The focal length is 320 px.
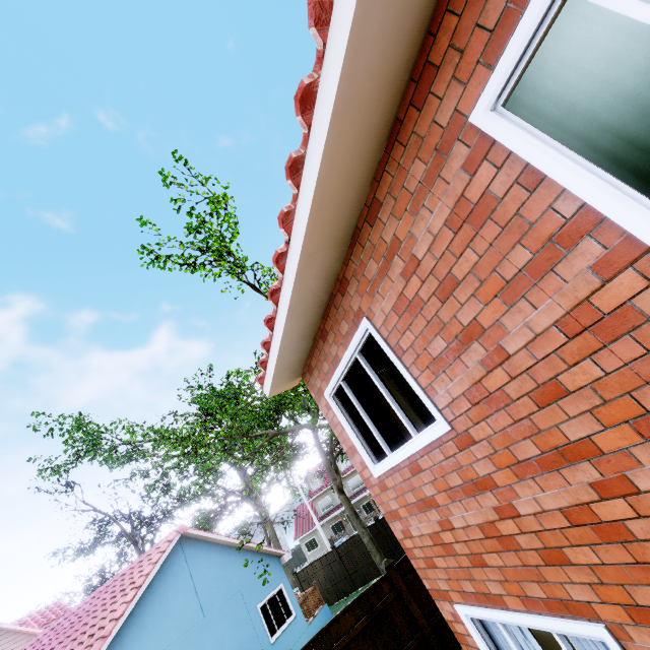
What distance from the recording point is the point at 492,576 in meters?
3.18

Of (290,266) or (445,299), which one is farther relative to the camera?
(290,266)

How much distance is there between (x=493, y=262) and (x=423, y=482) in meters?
2.64

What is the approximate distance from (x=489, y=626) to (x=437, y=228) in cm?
449

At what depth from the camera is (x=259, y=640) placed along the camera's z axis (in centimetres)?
1305

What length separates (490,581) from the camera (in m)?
3.22

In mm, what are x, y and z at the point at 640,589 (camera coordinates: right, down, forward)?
(1992, 1671, 2053)

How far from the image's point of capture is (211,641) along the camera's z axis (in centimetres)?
1170

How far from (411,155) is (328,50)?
888 millimetres

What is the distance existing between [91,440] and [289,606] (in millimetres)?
22642

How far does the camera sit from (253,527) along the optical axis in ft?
166

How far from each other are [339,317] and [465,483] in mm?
2201

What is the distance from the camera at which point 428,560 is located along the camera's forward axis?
4.08 meters

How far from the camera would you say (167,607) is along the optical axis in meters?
11.3

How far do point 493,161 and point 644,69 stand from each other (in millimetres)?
688

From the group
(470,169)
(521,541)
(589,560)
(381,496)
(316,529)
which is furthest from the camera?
(316,529)

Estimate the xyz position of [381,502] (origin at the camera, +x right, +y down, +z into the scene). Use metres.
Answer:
(0.81, 2.54, 4.66)

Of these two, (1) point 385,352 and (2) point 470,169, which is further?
(1) point 385,352

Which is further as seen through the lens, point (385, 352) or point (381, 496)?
point (381, 496)

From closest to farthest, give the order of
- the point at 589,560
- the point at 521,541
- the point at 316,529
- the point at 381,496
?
the point at 589,560
the point at 521,541
the point at 381,496
the point at 316,529

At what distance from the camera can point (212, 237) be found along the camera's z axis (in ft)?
34.3

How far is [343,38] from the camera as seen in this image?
1.89m

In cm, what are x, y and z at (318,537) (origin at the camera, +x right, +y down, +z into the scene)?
(-84, 2721, 4156)
